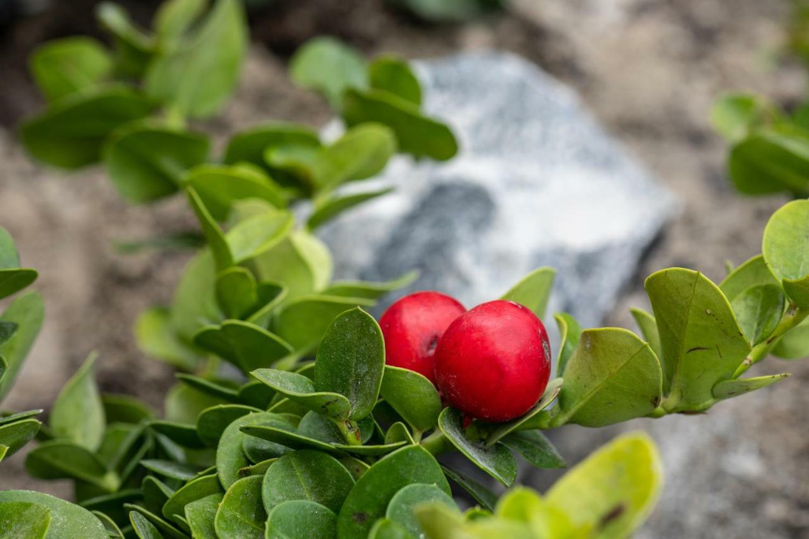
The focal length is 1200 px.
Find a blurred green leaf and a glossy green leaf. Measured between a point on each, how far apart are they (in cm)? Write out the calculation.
Blurred green leaf: at (81, 126), depth ≈ 29.8 cm
Glossy green leaf: at (694, 336), depth ≈ 19.2 cm
Difference in the image plane ≈ 13.4 cm
Depth difference = 29.8 - 19.2 = 10.6 cm
Total distance = √(difference in the image plane² + depth difference²) = √(13.4² + 10.6²) = 17.1 cm
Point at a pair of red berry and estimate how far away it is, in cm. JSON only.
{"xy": [471, 352], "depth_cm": 18.9}
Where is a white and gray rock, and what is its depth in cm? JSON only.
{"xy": [508, 195], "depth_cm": 31.2}
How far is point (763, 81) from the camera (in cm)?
42.4
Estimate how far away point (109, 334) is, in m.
0.355
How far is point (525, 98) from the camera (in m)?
0.343
